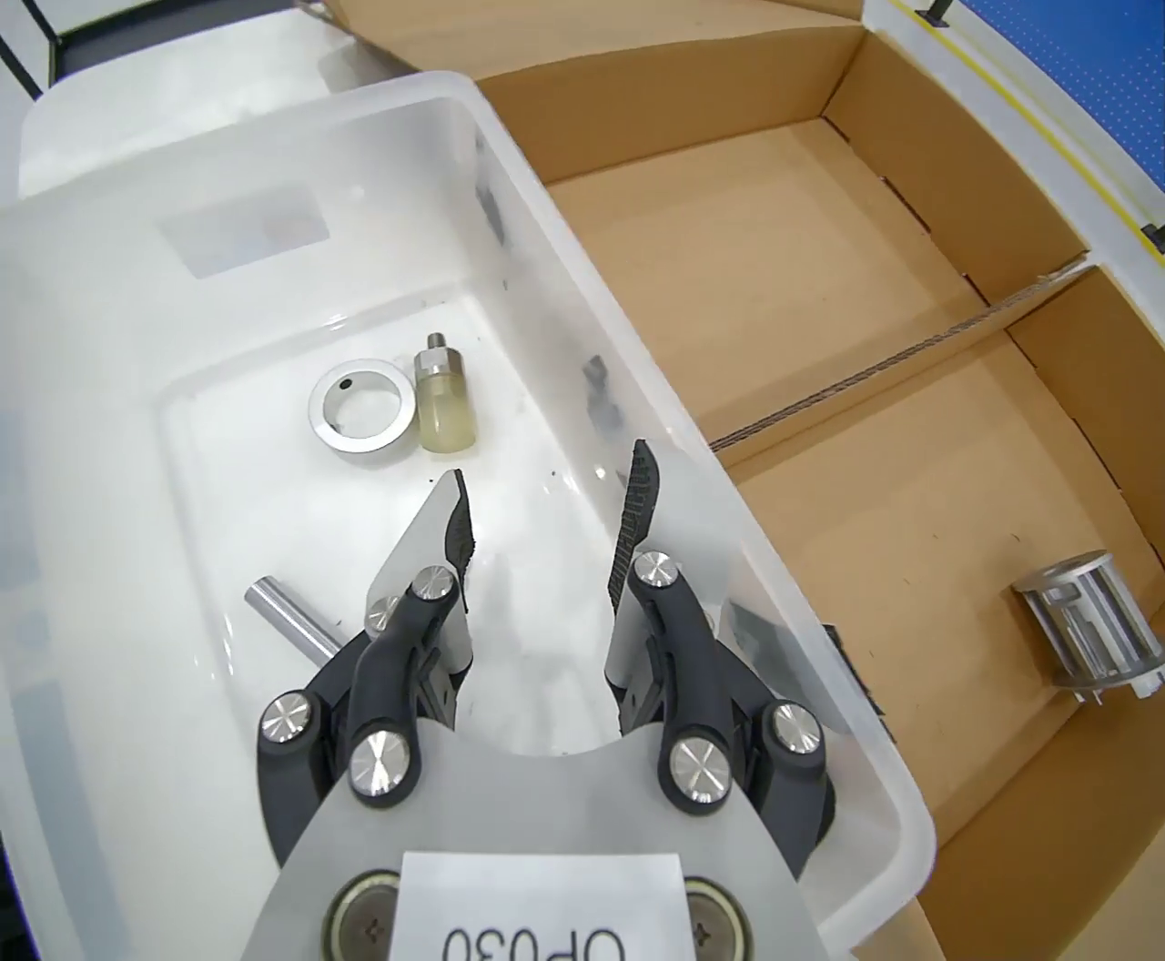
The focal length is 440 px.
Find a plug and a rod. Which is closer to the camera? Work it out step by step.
Plug: at (445, 406), depth ≈ 20.2 cm
Rod: at (291, 617), depth ≈ 17.9 cm
Depths: 17.9 < 20.2
Closer: rod
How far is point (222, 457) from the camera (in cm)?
20.7
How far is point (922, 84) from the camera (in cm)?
26.2
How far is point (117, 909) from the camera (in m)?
0.15
